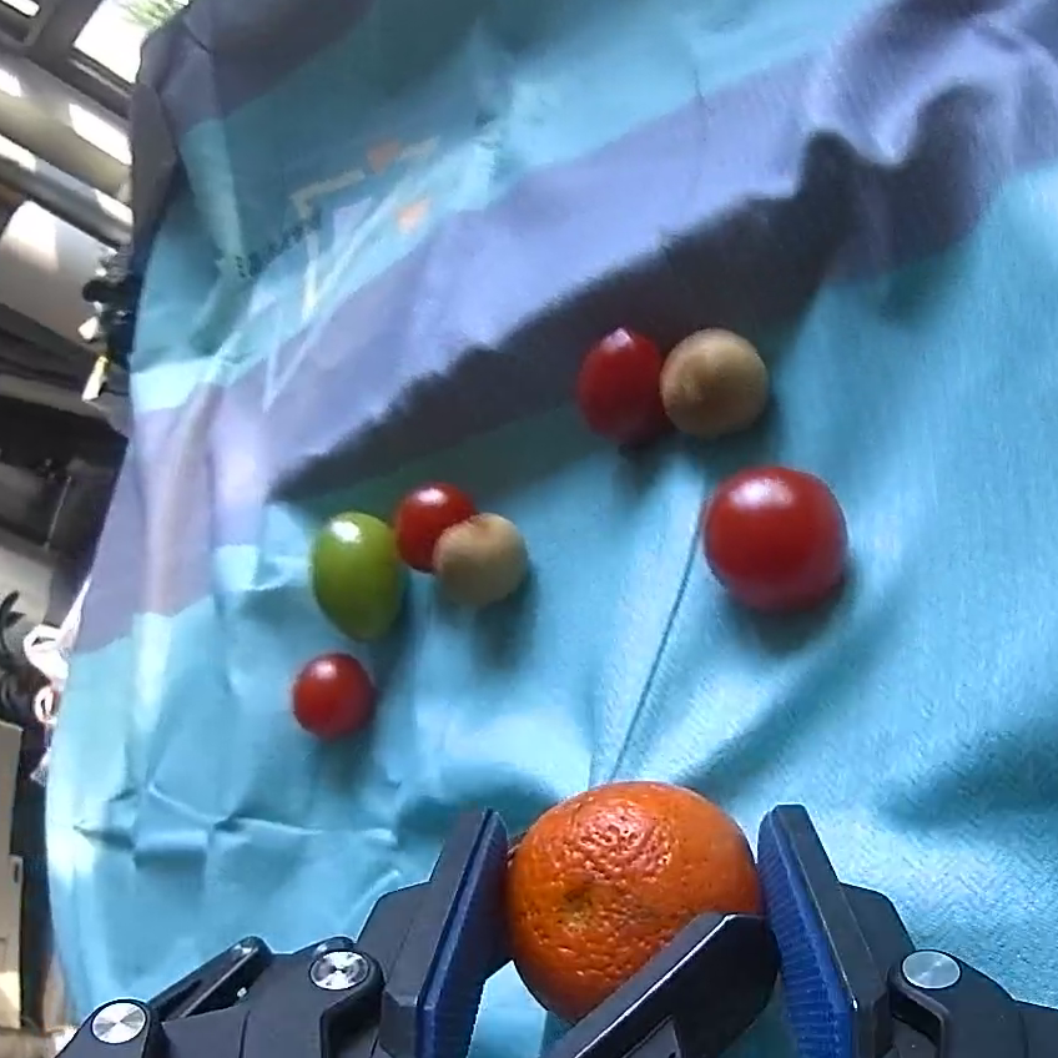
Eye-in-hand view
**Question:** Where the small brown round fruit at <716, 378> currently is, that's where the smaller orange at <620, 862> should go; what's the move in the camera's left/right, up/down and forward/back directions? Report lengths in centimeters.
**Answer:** right: 2.2 cm; up: 9.4 cm; forward: 7.6 cm

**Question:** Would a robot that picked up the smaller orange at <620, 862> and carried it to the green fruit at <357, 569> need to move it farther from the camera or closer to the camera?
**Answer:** farther

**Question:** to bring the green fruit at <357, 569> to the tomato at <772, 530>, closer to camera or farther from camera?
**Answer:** closer

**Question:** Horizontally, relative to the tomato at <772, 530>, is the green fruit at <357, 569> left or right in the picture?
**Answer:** left

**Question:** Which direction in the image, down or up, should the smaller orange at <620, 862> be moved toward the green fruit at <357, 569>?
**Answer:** up

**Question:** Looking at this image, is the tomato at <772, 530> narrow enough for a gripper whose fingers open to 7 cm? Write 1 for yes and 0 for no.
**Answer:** 1

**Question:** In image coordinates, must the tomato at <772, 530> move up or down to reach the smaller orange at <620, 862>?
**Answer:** down

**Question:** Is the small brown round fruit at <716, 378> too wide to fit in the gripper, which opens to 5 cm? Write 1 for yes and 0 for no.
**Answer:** 0

